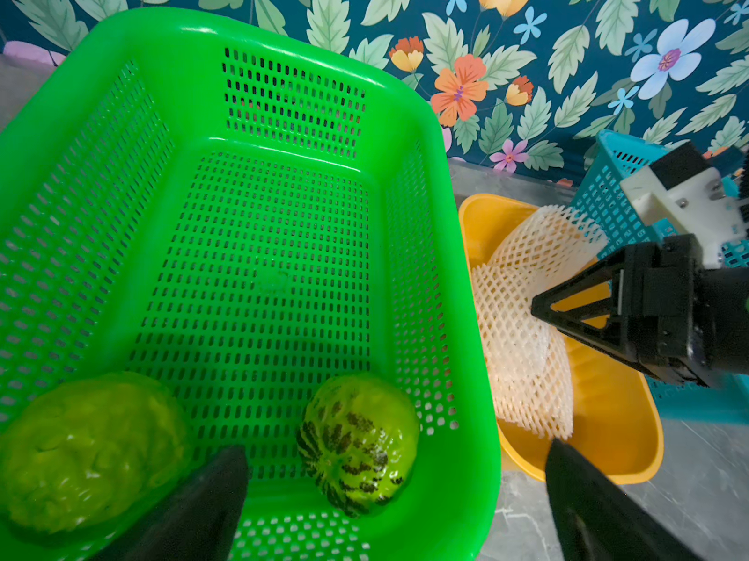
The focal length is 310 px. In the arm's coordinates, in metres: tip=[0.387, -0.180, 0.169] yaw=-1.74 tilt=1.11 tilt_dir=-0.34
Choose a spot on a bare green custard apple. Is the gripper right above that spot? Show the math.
Bare green custard apple: pixel (356, 437)
Where the gripper would land: (347, 485)
Error right in the image ≈ 0.001 m
Error up in the image ≈ 0.019 m
Image right, in the arm's axes = (cos(yaw), sin(yaw)) = (cos(-1.74), sin(-1.74)) = (-0.168, -0.986)
Image up, in the arm's axes = (-sin(yaw), cos(yaw)) = (0.986, -0.168)
Move = error right × image right + error up × image up = 0.001 × (-0.168, -0.986) + 0.019 × (0.986, -0.168) = (0.019, -0.004) m
Target = tip + move = (0.387, -0.180) + (0.019, -0.004) = (0.406, -0.184) m
Length of the move = √(0.019² + (-0.004)²) = 0.019 m
Lined up (within 0.02 m)? 0.019 < 0.02, so yes
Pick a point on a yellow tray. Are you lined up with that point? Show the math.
Yellow tray: pixel (619, 435)
Where the gripper would land: (347, 485)
Error right in the image ≈ 0.233 m
Error up in the image ≈ 0.040 m
Image right, in the arm's axes = (cos(yaw), sin(yaw)) = (cos(-1.74), sin(-1.74)) = (-0.168, -0.986)
Image up, in the arm's axes = (-sin(yaw), cos(yaw)) = (0.986, -0.168)
Move = error right × image right + error up × image up = 0.233 × (-0.168, -0.986) + 0.040 × (0.986, -0.168) = (0.000, -0.236) m
Target = tip + move = (0.387, -0.180) + (0.000, -0.236) = (0.387, -0.416) m
Length of the move = √(0.000² + (-0.236)²) = 0.236 m
Lined up (within 0.02 m)? 0.236 ≥ 0.02, so no
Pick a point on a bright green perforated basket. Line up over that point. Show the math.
Bright green perforated basket: pixel (216, 238)
Where the gripper would land: (347, 485)
Error right in the image ≈ -0.122 m
Error up in the image ≈ 0.173 m
Image right, in the arm's axes = (cos(yaw), sin(yaw)) = (cos(-1.74), sin(-1.74)) = (-0.168, -0.986)
Image up, in the arm's axes = (-sin(yaw), cos(yaw)) = (0.986, -0.168)
Move = error right × image right + error up × image up = -0.122 × (-0.168, -0.986) + 0.173 × (0.986, -0.168) = (0.191, 0.091) m
Target = tip + move = (0.387, -0.180) + (0.191, 0.091) = (0.578, -0.089) m
Length of the move = √(0.191² + 0.091²) = 0.212 m
Already lined up (within 0.02 m)? 0.212 ≥ 0.02, so no
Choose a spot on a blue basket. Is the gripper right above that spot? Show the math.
Blue basket: pixel (731, 396)
Where the gripper would land: (347, 485)
Error right in the image ≈ 0.307 m
Error up in the image ≈ 0.063 m
Image right, in the arm's axes = (cos(yaw), sin(yaw)) = (cos(-1.74), sin(-1.74)) = (-0.168, -0.986)
Image up, in the arm's axes = (-sin(yaw), cos(yaw)) = (0.986, -0.168)
Move = error right × image right + error up × image up = 0.307 × (-0.168, -0.986) + 0.063 × (0.986, -0.168) = (0.011, -0.313) m
Target = tip + move = (0.387, -0.180) + (0.011, -0.313) = (0.398, -0.493) m
Length of the move = √(0.011² + (-0.313)²) = 0.313 m
Lined up (within 0.02 m)? 0.313 ≥ 0.02, so no
